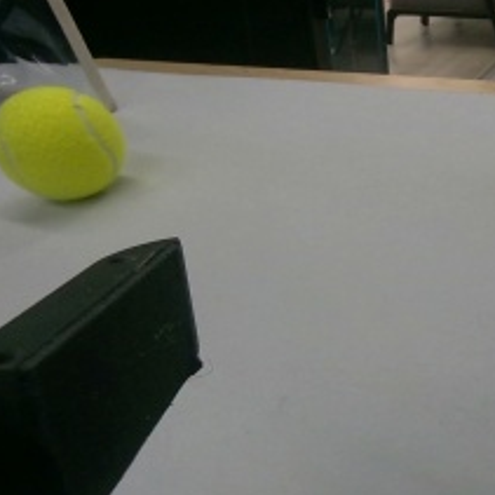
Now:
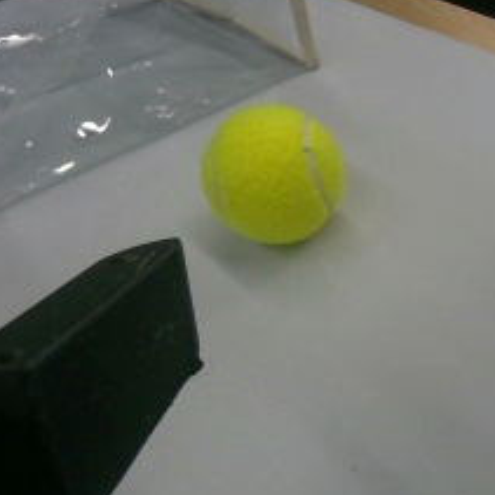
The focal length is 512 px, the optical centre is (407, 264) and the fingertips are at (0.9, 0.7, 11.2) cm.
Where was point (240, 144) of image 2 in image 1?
[18, 107]
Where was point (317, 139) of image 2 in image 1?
[88, 102]
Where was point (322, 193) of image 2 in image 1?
[99, 141]
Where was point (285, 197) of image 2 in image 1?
[62, 141]
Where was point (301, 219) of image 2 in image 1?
[82, 161]
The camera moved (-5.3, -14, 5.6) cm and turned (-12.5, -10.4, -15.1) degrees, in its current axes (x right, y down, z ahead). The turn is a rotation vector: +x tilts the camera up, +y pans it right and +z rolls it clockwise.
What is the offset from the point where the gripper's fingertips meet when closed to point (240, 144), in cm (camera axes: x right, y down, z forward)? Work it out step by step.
In image 1: (18, 107)
Lens distortion: small
Corrected for the turn = (18, 107) rotated by (12.5, 10.4, 15.1) degrees = (180, -88)
Parallax in y = -88 − 144 = -232 px
Pixels from centre = -88 − 264 = -352 px
Depth = (focal length × move down − pixels from centre × move ahead) / parallax = (512 × (-14) − (-352) × 5.6) / (-232) = (-7168 − (-1971.2)) / (-232) = -5196.8 / (-232) = 22.4 cm
Right of the camera = (x − centre x) × depth / focal length = (240 − 407) × 22.4 / 512 = -7.3 cm
Down from the camera = (y − centre y) × depth / focal length = (144 − 264) × 22.4 / 512 = -5.2 cm
From the fingertips = (right, down, depth) − fingertips = (-7.3, -5.2, 22.4) − (0.9, 0.7, 11.2) = (-8.2, -5.9, 11.2) cm
Between the fingers? no
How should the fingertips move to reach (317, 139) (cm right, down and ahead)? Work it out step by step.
In image 1: (88, 102)
Lens distortion: small
Corrected for the turn = (88, 102) rotated by (12.5, 10.4, 15.1) degrees = (244, -81)
Parallax in y = -81 − 139 = -220 px
Pixels from centre = -81 − 264 = -345 px
Depth = (focal length × move down − pixels from centre × move ahead) / parallax = (512 × (-14) − (-345) × 5.6) / (-220) = (-7168 − (-1932)) / (-220) = -5236 / (-220) = 23.8 cm
Right of the camera = (x − centre x) × depth / focal length = (317 − 407) × 23.8 / 512 = -4.2 cm
Down from the camera = (y − centre y) × depth / focal length = (139 − 264) × 23.8 / 512 = -5.8 cm
From the fingertips = (right, down, depth) − fingertips = (-4.2, -5.8, 23.8) − (0.9, 0.7, 11.2) = (-5.1, -6.5, 12.6) cm
Between the fingers? no
